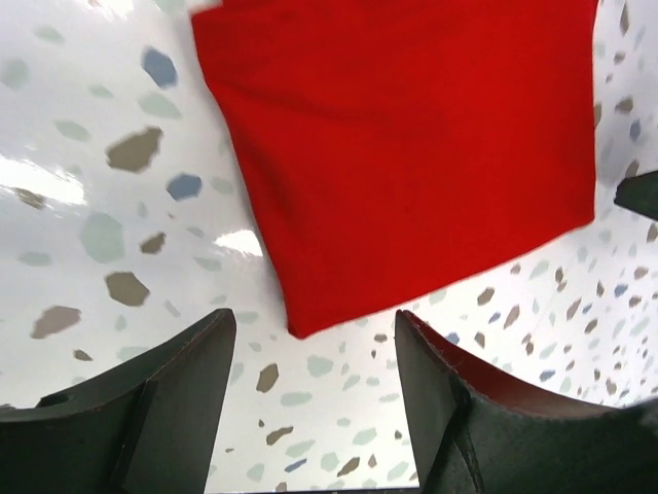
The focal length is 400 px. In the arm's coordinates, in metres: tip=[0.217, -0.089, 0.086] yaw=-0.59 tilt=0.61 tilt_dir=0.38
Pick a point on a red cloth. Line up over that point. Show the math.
Red cloth: pixel (412, 136)
Spot straight below the gripper: (267, 253)
Gap right in the image ≈ 0.081 m
Gap up in the image ≈ 0.058 m
Image right, in the arm's axes = (cos(yaw), sin(yaw)) = (cos(-0.59), sin(-0.59)) = (0.831, -0.556)
Image up, in the arm's axes = (-sin(yaw), cos(yaw)) = (0.556, 0.831)
Move = gap right × image right + gap up × image up = 0.081 × (0.831, -0.556) + 0.058 × (0.556, 0.831) = (0.100, 0.003) m
Target = tip + move = (0.217, -0.089) + (0.100, 0.003) = (0.317, -0.086) m
Length of the move = √(0.100² + 0.003²) = 0.100 m
Lined up before the move (within 0.02 m)? 0.100 ≥ 0.02, so no
